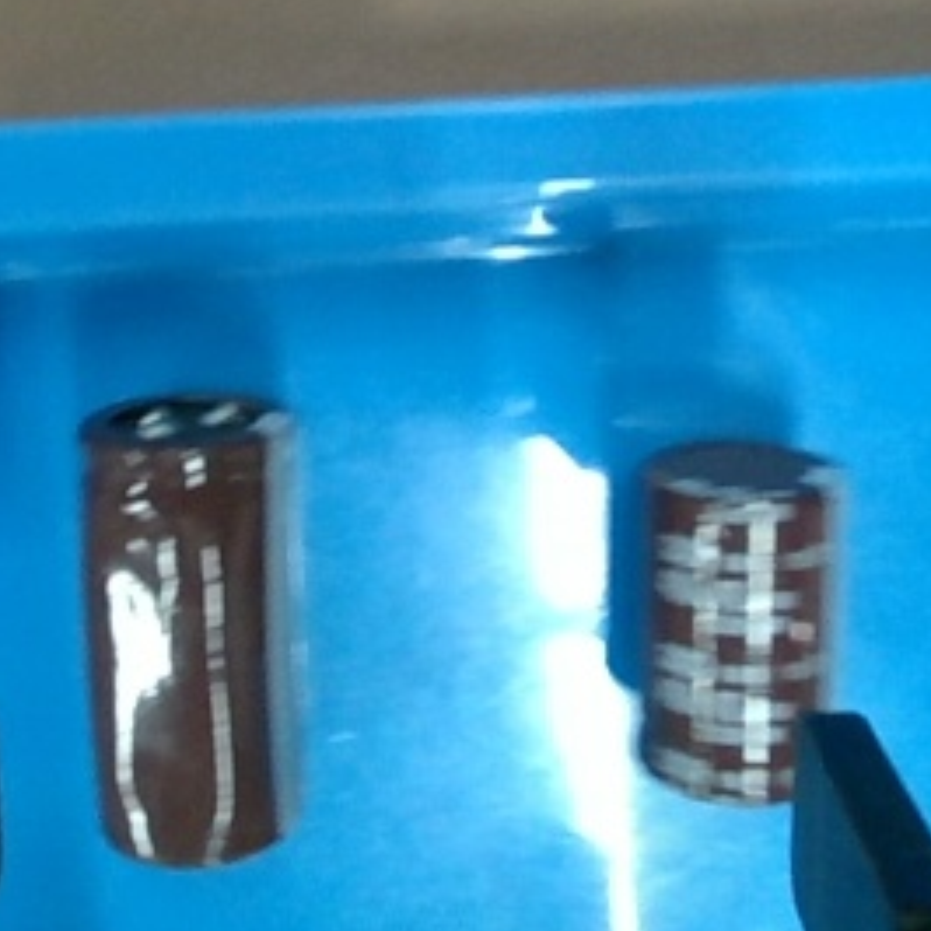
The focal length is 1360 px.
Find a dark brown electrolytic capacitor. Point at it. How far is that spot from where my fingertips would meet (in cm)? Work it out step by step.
Where the fingertips would meet: pixel (395, 786), depth ~ 16.4 cm
Dark brown electrolytic capacitor: pixel (183, 558), depth ~ 17.8 cm
Ahead = object depth - fingertip depth = 17.8 - 16.4 = 1.4 cm
Right of the fingertips ~ -2.9 cm
Down from the fingertips ~ -2.5 cm
Total distance = sqrt(ahead**2 + right**2 + down**2) = sqrt(1.4**2 + (-2.9)**2 + (-2.5)**2) = 4.1 cm
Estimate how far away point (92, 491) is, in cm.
17.9
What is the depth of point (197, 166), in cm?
16.7
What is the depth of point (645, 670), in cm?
19.4
